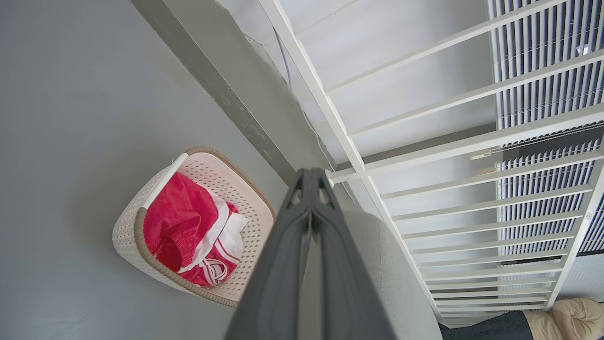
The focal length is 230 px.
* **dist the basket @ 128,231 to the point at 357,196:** 119.3 cm
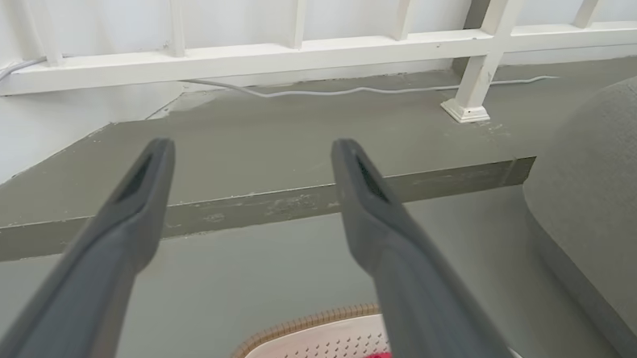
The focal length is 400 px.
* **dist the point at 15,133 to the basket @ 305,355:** 55.4 cm
